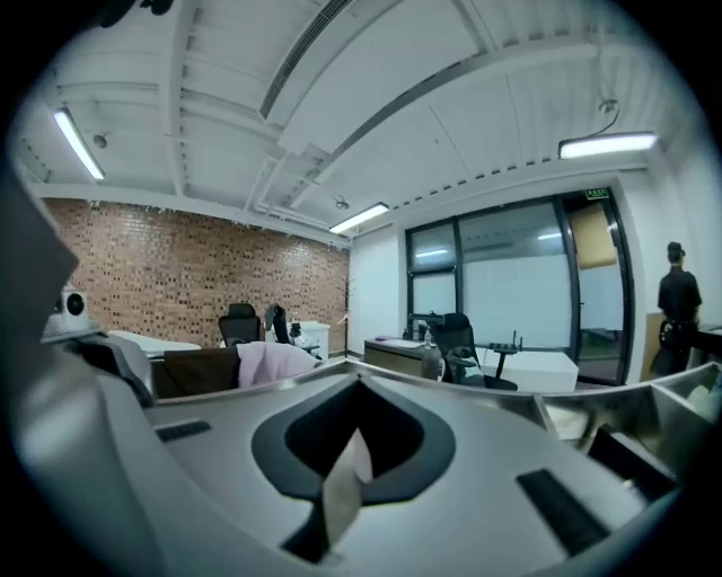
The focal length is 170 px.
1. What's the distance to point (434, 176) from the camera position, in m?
approximately 2.057 metres
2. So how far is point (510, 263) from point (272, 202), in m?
approximately 3.988 metres
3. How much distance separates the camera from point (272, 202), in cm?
approximately 268.8 centimetres
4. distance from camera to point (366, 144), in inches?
approximately 56.4 inches
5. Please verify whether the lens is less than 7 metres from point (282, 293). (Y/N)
Y
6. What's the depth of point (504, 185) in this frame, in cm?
approximately 170.2 centimetres
